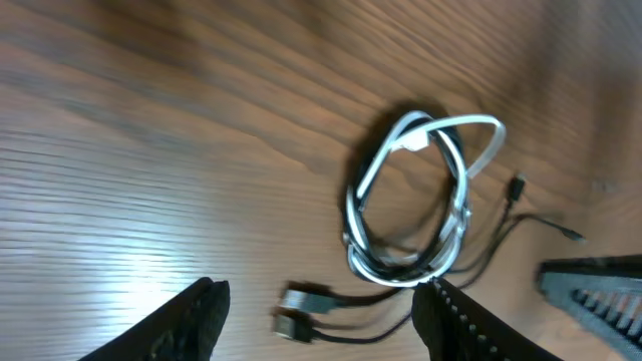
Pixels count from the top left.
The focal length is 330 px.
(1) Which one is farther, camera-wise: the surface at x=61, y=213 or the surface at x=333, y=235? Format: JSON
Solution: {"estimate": "surface at x=333, y=235"}
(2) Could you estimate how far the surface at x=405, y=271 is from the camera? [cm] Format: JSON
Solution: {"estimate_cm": 25.3}
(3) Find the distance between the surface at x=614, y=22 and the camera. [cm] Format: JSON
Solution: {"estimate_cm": 30.3}
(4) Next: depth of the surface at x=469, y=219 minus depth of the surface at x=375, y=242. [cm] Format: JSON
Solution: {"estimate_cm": 5.2}
